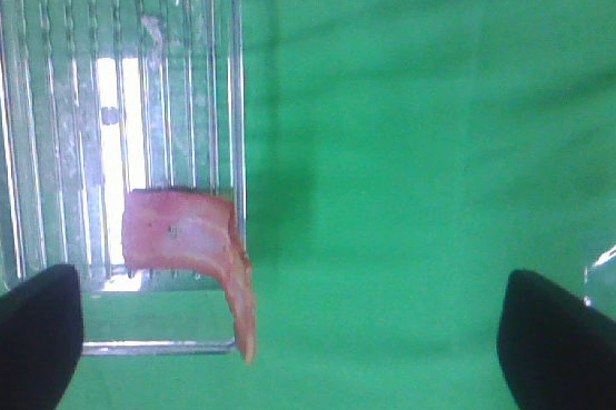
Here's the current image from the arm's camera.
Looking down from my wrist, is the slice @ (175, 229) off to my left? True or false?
true
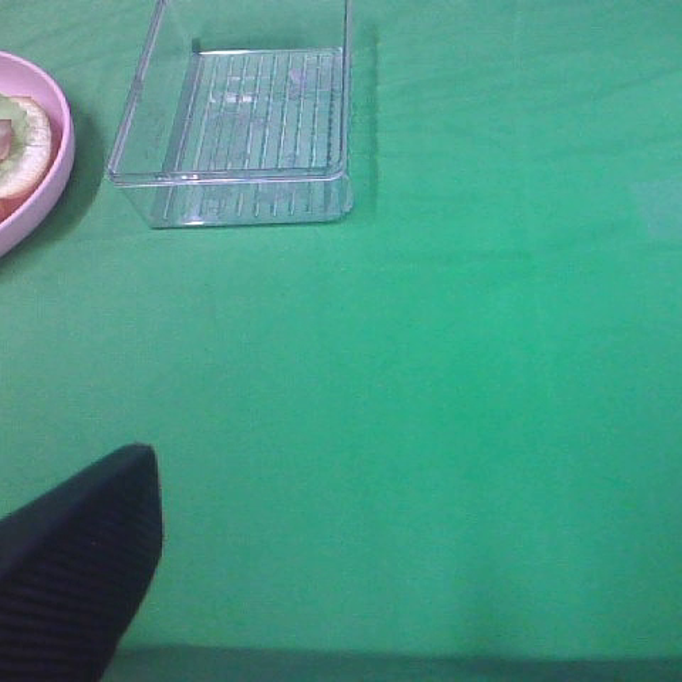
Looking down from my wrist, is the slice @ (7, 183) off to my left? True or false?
true
